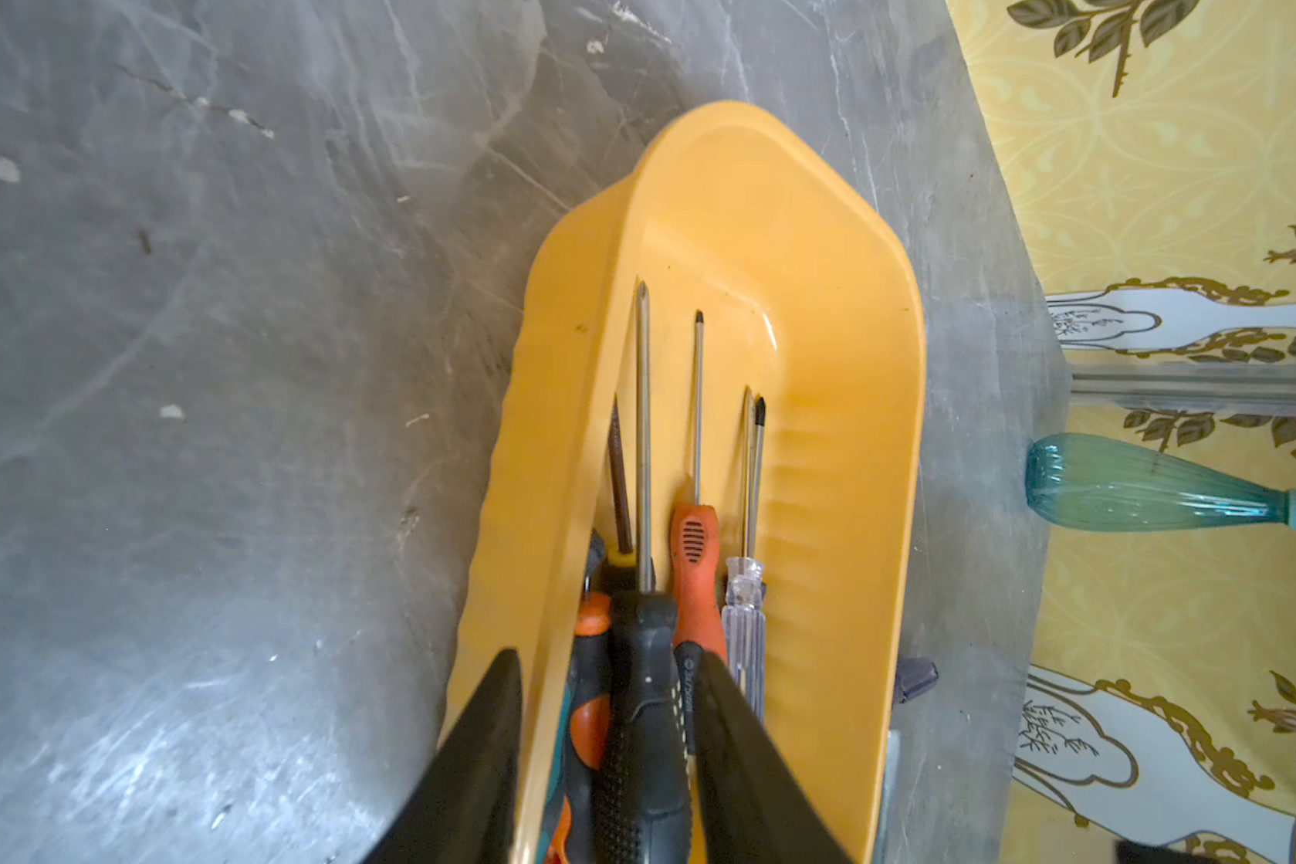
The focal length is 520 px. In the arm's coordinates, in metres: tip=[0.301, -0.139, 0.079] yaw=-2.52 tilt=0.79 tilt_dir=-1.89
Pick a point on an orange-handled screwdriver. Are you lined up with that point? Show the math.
Orange-handled screwdriver: at (696, 521)
Spot straight below the gripper: (547, 640)
Offset right in the picture ~ 0.100 m
Offset up in the picture ~ -0.004 m
Picture right, in the arm's axes = (cos(yaw), sin(yaw)) = (cos(-2.52), sin(-2.52)) = (-0.813, -0.582)
Picture up, in the arm's axes = (-sin(yaw), cos(yaw)) = (0.582, -0.813)
Move = offset right * picture right + offset up * picture up = 0.100 * (-0.813, -0.582) + (-0.004) * (0.582, -0.813) = (-0.084, -0.055) m
Target = tip + move = (0.301, -0.139) + (-0.084, -0.055) = (0.217, -0.194) m
Length of the move = sqrt((-0.084)**2 + (-0.055)**2) = 0.100 m
Lined up (within 0.02 m)? 0.100 >= 0.02, so no
